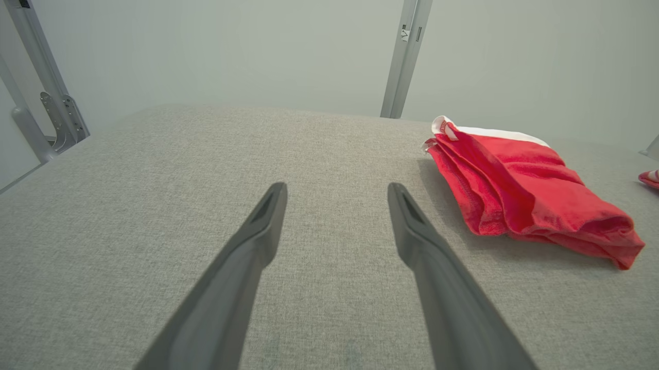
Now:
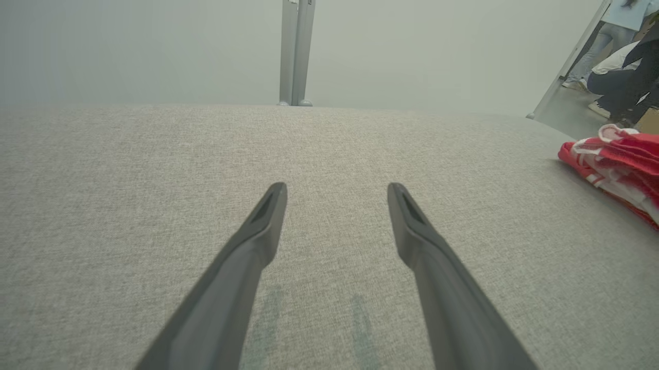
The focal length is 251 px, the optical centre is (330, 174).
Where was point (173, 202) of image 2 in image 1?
[342, 164]
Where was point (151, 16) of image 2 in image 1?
[298, 52]
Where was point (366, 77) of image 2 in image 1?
[459, 102]
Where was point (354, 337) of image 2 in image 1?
[454, 241]
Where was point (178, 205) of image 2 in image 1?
[345, 165]
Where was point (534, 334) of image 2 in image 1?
[582, 273]
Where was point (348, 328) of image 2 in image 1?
[450, 237]
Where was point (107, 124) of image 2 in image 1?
[289, 120]
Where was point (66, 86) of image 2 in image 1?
[232, 97]
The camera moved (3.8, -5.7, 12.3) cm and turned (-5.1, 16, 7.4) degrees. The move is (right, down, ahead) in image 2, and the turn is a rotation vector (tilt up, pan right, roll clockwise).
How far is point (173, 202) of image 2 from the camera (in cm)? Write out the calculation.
Same point in image 1: (342, 164)
Lens distortion: small
Corrected for the turn = (342, 164) rotated by (5.1, -16, -7.4) degrees = (268, 144)
Shift in x = 268 − 173 = 95 px
Pixels from centre = 268 − 330 = -62 px
Depth = (focal length × move right − pixels from centre × move ahead) ÷ shift = (251 × 3.8 − (-62) × 12.3) ÷ 95 = (953.8 − (-762.6)) ÷ 95 = 1716.4 ÷ 95 = 18.1 cm
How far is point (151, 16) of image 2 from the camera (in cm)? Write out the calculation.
Same point in image 1: (298, 52)
Lens distortion: too large to triangulate
Depth by eye ≈ 47.4 cm
